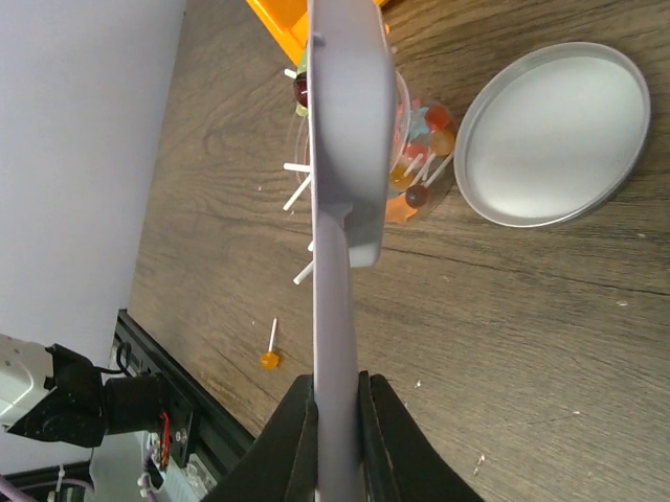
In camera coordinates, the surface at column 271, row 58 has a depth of 42.2 cm.
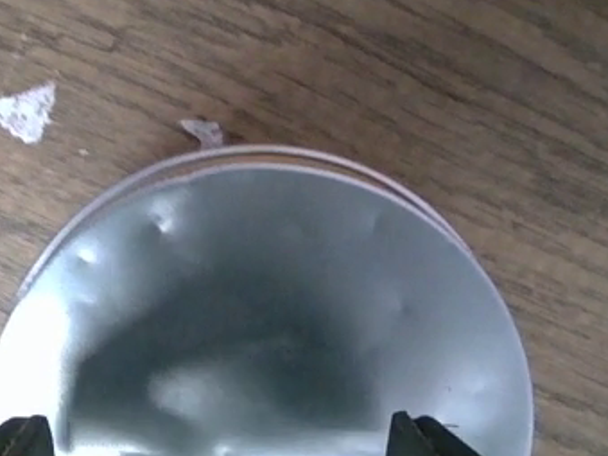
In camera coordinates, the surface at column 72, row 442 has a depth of 9.9 cm.
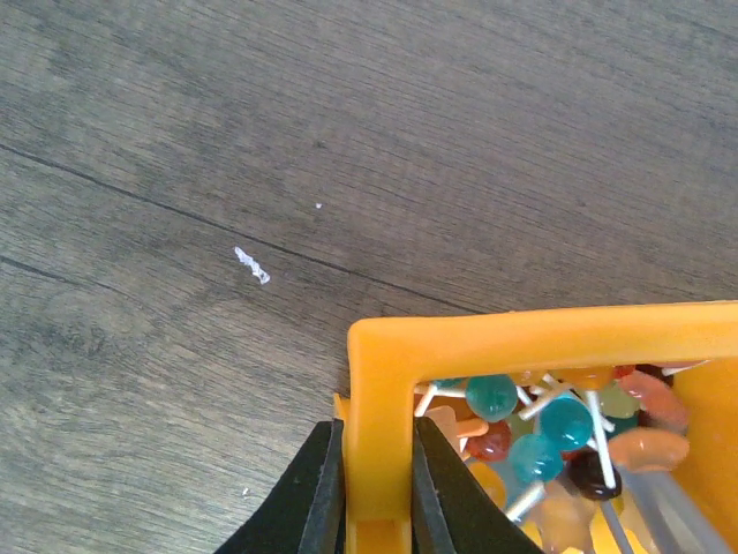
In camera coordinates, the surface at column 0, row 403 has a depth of 13.6 cm.
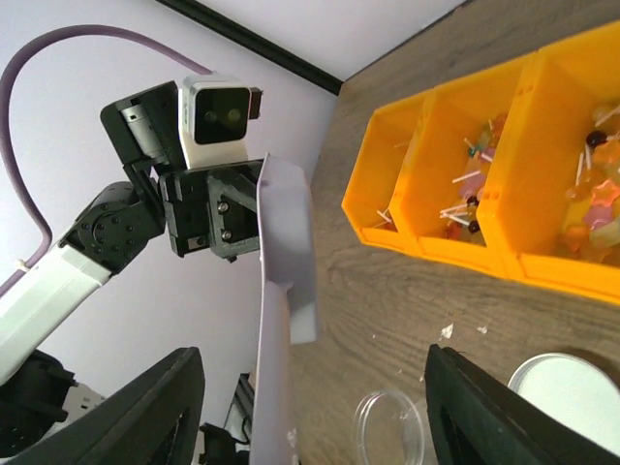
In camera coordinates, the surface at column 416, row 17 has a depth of 63.9 cm.
